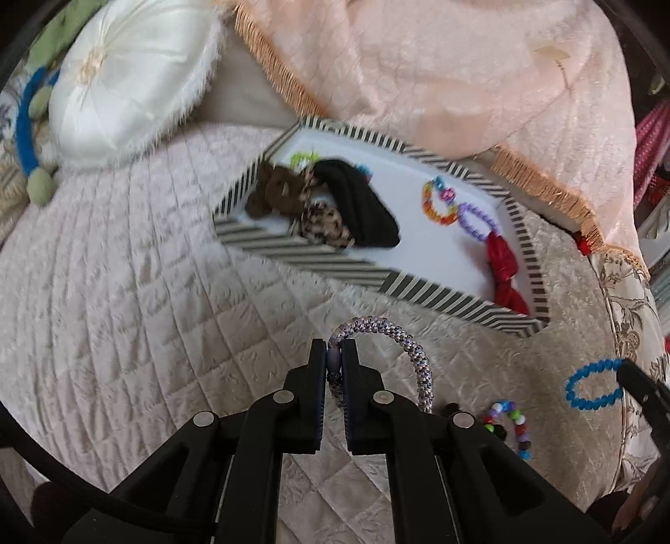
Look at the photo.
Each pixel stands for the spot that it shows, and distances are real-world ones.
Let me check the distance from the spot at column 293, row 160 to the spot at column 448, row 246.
21.1 centimeters

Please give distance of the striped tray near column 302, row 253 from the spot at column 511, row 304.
21.1 centimeters

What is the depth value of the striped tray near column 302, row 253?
19.4 centimeters

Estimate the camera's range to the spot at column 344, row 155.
31.8 centimeters

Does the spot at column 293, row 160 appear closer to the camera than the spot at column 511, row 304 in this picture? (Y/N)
N

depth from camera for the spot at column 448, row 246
26.3 centimeters

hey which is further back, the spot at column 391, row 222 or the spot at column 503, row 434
the spot at column 391, row 222

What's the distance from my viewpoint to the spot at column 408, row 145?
30.9 centimeters

